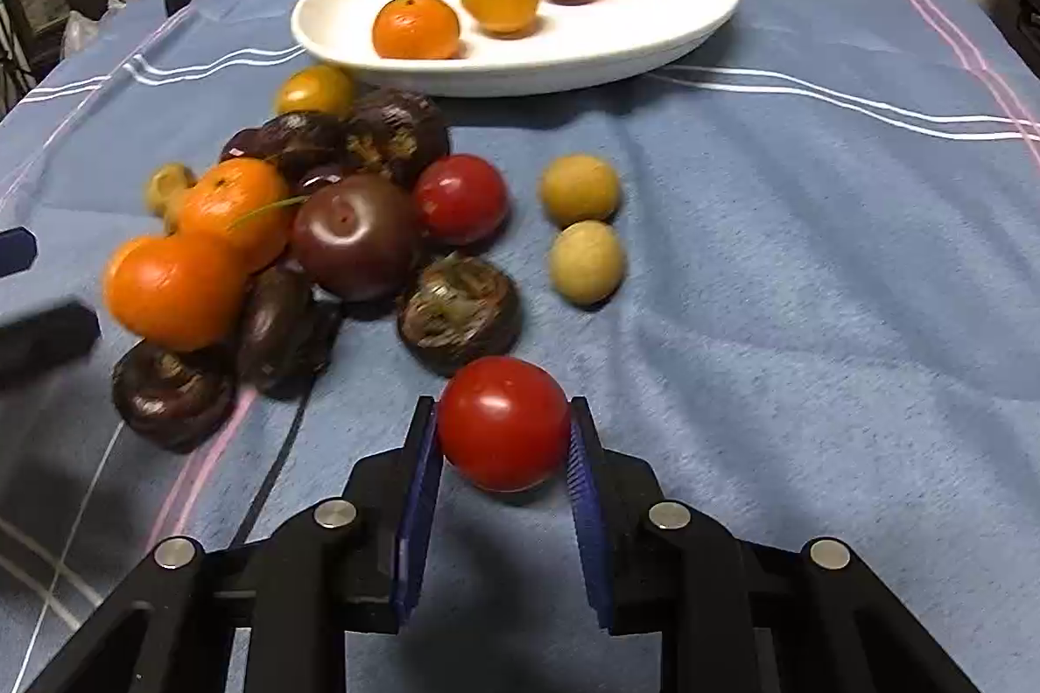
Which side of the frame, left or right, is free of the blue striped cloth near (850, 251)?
Left.
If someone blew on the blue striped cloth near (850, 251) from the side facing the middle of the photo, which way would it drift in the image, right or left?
Right.
